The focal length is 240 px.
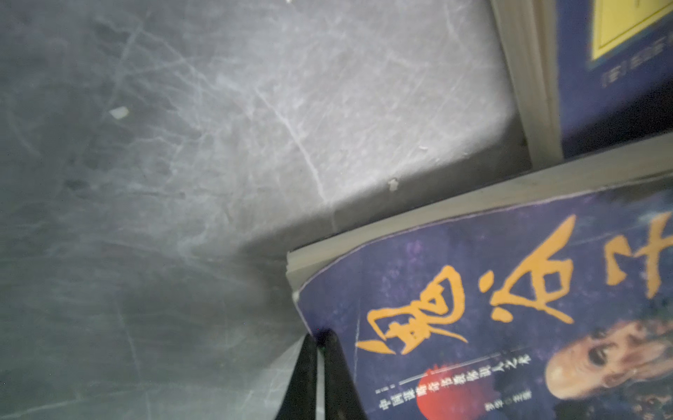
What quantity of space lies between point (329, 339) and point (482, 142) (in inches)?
3.79

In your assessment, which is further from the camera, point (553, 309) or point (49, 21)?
point (553, 309)

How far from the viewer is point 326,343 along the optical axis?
3.36 inches

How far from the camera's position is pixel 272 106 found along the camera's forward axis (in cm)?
8.7

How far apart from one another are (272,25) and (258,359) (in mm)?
129

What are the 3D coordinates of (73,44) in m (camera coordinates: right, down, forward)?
(-0.081, -0.051, 0.076)

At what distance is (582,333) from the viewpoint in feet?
0.336

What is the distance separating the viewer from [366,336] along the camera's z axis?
0.312 ft

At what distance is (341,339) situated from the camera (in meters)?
0.094

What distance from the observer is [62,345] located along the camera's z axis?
98 millimetres

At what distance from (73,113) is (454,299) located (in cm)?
15.2

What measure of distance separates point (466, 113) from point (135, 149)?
127mm

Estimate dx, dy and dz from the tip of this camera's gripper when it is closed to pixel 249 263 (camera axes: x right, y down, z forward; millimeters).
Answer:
(-30, -31, 5)

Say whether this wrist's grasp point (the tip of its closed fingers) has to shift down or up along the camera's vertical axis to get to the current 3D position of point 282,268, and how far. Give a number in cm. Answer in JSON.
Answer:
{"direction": "up", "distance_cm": 2.8}

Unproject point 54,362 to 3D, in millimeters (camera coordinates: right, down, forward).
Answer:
(-114, 60, 100)

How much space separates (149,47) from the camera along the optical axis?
0.079 m

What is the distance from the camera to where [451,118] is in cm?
9.4

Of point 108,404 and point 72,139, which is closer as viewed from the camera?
point 72,139

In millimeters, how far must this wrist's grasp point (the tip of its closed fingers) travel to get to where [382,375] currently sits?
32

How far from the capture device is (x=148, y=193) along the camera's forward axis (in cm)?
8.9

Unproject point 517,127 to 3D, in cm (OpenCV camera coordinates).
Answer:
(8.1, -3.3, 9.8)

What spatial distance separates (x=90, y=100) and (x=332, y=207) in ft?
0.300

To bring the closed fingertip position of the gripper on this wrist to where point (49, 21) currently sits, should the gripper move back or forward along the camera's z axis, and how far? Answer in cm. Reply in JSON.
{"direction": "back", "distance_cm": 2.0}

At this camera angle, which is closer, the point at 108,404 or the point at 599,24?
the point at 599,24

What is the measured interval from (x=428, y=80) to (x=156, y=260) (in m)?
0.126
